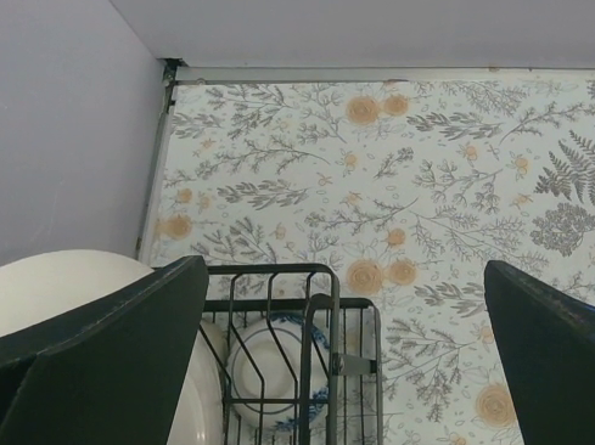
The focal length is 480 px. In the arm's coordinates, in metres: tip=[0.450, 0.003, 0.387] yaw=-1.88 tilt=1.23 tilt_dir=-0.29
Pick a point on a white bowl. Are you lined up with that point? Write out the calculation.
White bowl: at (262, 372)
Spot straight below the gripper: (366, 351)
Offset right in the picture: about -0.093 m
Offset up in the picture: about -0.022 m
Picture right, in the arm's axes = (cos(yaw), sin(yaw)) = (cos(-1.88), sin(-1.88)) = (-0.304, -0.953)
Picture up, in the arm's axes = (-sin(yaw), cos(yaw)) = (0.953, -0.304)
Move = offset right * picture right + offset up * picture up = -0.093 * (-0.304, -0.953) + (-0.022) * (0.953, -0.304) = (0.007, 0.095) m
Target = tip + move = (0.450, 0.003) + (0.007, 0.095) = (0.457, 0.098) m
Length of the move = sqrt(0.007^2 + 0.095^2) = 0.095 m
Lined up (within 0.02 m)? 0.095 >= 0.02, so no
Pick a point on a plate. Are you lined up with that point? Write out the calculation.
Plate: at (41, 294)
Spot straight below the gripper: (366, 351)
Offset right in the picture: about -0.137 m
Offset up in the picture: about 0.002 m
Picture right, in the arm's axes = (cos(yaw), sin(yaw)) = (cos(-1.88), sin(-1.88)) = (-0.304, -0.953)
Picture up, in the arm's axes = (-sin(yaw), cos(yaw)) = (0.953, -0.304)
Move = offset right * picture right + offset up * picture up = -0.137 * (-0.304, -0.953) + 0.002 * (0.953, -0.304) = (0.044, 0.130) m
Target = tip + move = (0.450, 0.003) + (0.044, 0.130) = (0.494, 0.133) m
Length of the move = sqrt(0.044^2 + 0.130^2) = 0.137 m
Lined up (within 0.02 m)? 0.137 >= 0.02, so no
